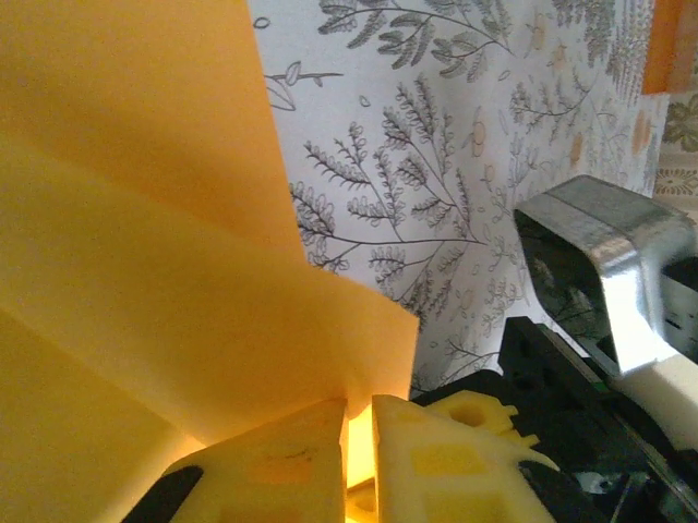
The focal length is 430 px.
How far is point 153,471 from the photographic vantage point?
0.087 metres

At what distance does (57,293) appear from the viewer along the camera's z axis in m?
0.067

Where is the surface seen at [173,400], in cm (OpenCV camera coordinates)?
(-3.6, 2.8, 8.6)

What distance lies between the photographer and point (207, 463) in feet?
0.212

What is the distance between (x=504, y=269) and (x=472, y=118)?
0.082m

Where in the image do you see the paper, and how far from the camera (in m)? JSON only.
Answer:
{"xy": [164, 272], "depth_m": 0.076}

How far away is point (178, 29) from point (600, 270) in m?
0.098

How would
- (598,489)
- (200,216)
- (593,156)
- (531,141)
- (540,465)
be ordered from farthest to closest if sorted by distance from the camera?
(593,156) → (531,141) → (598,489) → (200,216) → (540,465)

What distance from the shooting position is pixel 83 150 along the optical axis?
7.1 cm

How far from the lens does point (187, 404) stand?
0.087 m

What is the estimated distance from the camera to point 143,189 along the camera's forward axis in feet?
0.258

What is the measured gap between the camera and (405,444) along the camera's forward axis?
0.069 m

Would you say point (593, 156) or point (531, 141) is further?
point (593, 156)

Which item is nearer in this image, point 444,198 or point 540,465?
point 540,465

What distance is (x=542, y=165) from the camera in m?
0.224

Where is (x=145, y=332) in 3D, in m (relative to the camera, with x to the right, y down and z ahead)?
(-0.038, 0.013, 0.077)

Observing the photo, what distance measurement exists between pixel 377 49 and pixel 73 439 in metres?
0.116
